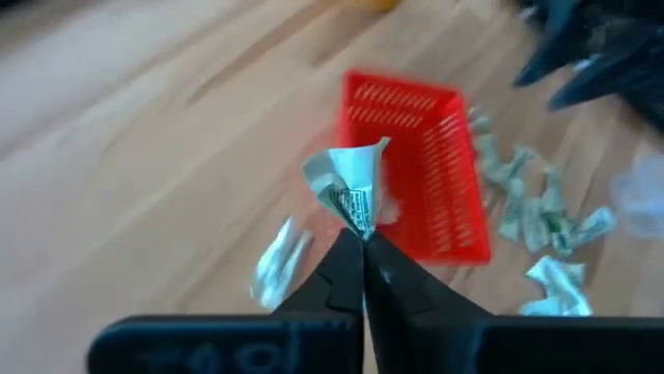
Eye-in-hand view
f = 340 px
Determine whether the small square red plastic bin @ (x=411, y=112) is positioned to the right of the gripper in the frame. yes
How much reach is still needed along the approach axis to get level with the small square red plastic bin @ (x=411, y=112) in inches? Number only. 8.7
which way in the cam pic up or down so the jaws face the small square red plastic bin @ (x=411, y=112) up
